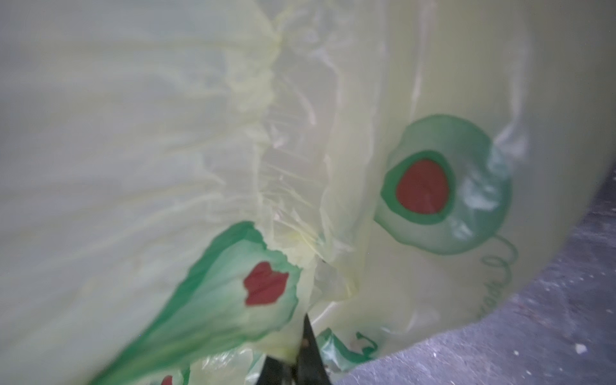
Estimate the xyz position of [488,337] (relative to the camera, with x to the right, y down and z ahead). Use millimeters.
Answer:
(148, 103, 166)

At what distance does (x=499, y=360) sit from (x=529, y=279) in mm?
66

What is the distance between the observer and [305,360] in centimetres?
6.4

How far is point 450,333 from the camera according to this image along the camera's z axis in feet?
0.588

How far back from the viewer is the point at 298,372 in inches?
2.42

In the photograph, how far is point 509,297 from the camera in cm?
14.9

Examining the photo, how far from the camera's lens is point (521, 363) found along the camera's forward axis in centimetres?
15.5

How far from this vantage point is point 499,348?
0.162 meters

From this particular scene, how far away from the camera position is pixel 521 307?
15.5 centimetres

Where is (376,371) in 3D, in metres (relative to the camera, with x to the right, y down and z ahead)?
(0.080, 0.166, 0.215)

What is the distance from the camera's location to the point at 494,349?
0.536 ft

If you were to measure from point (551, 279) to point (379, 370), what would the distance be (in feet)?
0.515

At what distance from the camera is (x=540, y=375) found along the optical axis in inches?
5.87

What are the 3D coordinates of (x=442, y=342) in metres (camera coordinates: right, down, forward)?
(0.124, 0.118, 0.182)
